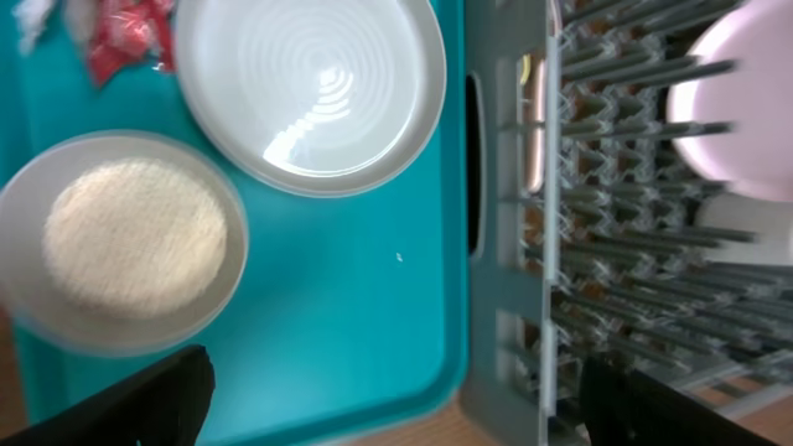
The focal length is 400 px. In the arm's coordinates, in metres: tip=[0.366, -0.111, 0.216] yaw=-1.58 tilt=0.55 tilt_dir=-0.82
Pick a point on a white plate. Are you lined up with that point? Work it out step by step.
White plate: at (312, 74)
Spot straight below the gripper: (276, 245)
Offset right in the image ≈ 0.027 m
Offset up in the image ≈ 0.122 m
Image right, in the arm's axes = (cos(yaw), sin(yaw)) = (cos(-1.58), sin(-1.58)) = (-0.009, -1.000)
Image up, in the arm's axes = (-sin(yaw), cos(yaw)) = (1.000, -0.009)
Move = offset right × image right + offset up × image up = 0.027 × (-0.009, -1.000) + 0.122 × (1.000, -0.009) = (0.122, -0.028) m
New position = tip + move = (0.366, -0.111) + (0.122, -0.028) = (0.488, -0.139) m
Length of the move = √(0.122² + (-0.028)²) = 0.125 m
Lined up (within 0.02 m)? 0.125 ≥ 0.02, so no
